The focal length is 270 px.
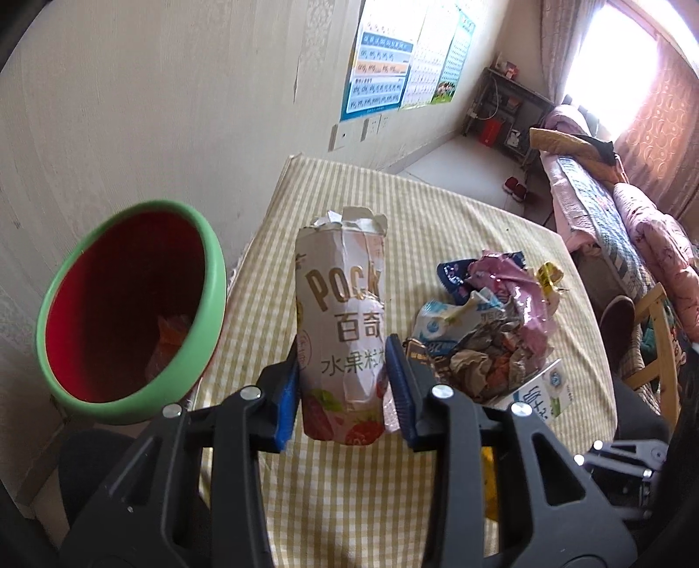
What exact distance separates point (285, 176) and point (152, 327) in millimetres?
320

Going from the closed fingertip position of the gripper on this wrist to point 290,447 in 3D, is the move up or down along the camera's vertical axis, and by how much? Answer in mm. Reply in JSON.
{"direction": "down", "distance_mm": 93}

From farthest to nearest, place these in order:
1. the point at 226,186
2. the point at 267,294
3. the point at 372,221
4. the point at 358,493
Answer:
the point at 226,186 → the point at 267,294 → the point at 358,493 → the point at 372,221

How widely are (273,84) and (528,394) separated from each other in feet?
2.061

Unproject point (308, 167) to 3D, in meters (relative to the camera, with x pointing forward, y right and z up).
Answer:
(0.392, -0.060, 0.167)

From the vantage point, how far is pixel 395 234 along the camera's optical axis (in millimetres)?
329

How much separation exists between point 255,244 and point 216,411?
232 mm

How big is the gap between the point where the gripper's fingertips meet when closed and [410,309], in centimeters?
14.8

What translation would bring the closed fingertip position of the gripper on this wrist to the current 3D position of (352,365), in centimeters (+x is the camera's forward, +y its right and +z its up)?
(-4.0, 0.2, 0.3)

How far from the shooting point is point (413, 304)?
26.8cm

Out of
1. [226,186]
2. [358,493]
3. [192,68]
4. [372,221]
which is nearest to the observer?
[372,221]

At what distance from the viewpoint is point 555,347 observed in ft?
0.861

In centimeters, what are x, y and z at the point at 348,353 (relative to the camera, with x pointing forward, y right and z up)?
(9.1, 0.0, -2.7)

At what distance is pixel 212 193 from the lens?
19.10 inches

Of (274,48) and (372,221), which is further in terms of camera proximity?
(274,48)

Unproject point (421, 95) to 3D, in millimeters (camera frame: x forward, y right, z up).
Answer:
(1001, 341, 825)

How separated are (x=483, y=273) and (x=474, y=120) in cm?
247.5

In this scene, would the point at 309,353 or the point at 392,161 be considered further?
the point at 392,161

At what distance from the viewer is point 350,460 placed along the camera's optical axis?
0.168 metres

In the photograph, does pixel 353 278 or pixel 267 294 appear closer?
pixel 353 278

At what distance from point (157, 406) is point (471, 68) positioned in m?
2.151

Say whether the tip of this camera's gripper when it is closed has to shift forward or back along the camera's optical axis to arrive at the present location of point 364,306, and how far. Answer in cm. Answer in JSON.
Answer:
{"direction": "back", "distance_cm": 3.3}

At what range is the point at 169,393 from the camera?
15.3cm

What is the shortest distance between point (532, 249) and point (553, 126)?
197.9 centimetres

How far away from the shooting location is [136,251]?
0.271 metres

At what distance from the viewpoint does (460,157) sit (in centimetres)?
169.5

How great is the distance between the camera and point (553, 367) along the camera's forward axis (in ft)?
0.639
